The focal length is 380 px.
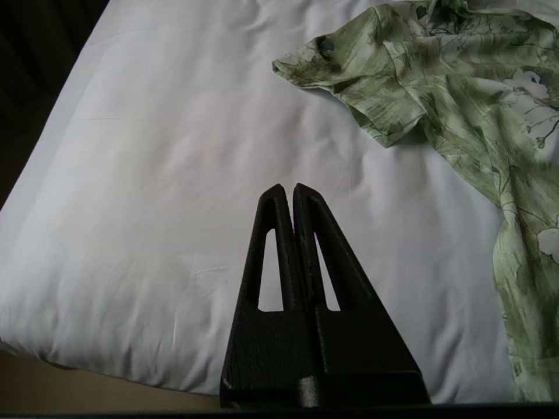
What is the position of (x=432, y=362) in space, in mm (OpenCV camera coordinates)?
(116, 118, 292)

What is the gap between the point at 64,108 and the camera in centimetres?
40.8

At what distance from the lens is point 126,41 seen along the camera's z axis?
18.30 inches

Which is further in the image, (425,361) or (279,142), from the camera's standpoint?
(279,142)

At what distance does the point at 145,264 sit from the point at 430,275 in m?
0.238

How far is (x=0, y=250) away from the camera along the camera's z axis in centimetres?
31.6

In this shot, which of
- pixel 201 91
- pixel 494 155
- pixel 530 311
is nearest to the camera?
pixel 530 311

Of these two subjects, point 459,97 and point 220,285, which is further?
point 459,97

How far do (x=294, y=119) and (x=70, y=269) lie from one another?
10.22 inches

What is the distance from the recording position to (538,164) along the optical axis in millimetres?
358

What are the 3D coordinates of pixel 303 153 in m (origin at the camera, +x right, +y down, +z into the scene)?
(0.022, -0.055, 0.377)

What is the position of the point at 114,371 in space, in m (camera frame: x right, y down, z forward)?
(-0.141, 0.138, 0.306)

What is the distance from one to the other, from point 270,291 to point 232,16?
385 millimetres

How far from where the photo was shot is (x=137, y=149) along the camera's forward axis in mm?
374

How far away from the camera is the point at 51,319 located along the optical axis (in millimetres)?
295

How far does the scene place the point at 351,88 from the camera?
0.399m

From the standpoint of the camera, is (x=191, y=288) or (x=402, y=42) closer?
(x=191, y=288)

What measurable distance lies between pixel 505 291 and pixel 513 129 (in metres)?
0.160

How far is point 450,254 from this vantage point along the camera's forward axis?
0.323 metres

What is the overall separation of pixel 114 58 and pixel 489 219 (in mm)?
445

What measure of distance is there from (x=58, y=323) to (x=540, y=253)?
39.4 cm

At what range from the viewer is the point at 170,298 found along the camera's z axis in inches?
11.87

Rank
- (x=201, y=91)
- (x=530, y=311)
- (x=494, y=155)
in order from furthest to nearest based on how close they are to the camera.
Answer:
(x=201, y=91) > (x=494, y=155) > (x=530, y=311)
